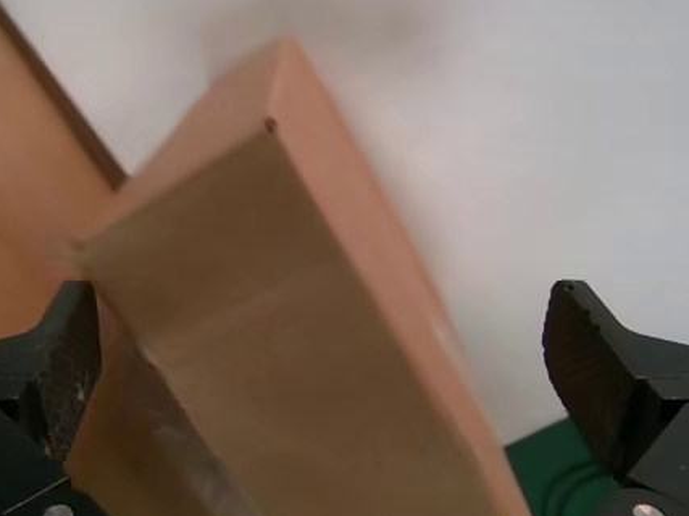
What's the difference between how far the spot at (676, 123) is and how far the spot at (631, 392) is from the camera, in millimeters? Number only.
253
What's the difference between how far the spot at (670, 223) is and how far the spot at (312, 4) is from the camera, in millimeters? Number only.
75
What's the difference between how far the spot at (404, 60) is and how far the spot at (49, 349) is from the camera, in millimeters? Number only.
224
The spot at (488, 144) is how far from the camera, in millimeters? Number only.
372
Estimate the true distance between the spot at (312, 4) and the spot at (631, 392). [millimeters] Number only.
257
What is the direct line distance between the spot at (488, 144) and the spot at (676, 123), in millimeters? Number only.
96
